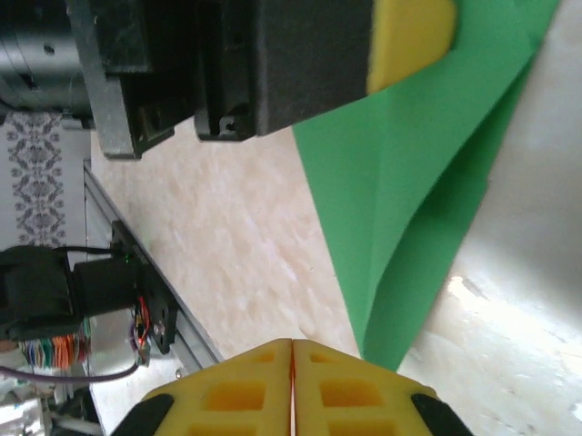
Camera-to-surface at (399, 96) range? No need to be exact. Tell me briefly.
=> I'd say 14 centimetres.
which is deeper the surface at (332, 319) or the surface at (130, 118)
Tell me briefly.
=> The surface at (332, 319) sits farther back.
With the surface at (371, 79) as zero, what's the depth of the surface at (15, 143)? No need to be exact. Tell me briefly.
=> 44 centimetres, approximately.
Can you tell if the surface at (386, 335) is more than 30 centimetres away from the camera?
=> no
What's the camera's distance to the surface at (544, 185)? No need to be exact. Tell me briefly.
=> I'd say 11 centimetres.
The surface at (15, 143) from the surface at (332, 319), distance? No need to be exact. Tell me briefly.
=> approx 60 centimetres
